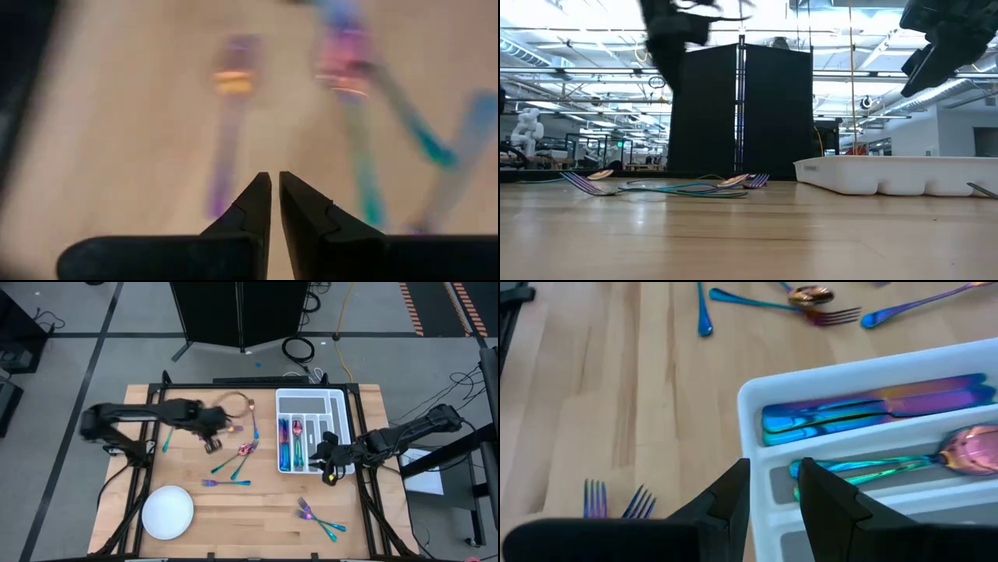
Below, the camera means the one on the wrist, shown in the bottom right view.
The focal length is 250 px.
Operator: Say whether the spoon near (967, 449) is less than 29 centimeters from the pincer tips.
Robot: yep
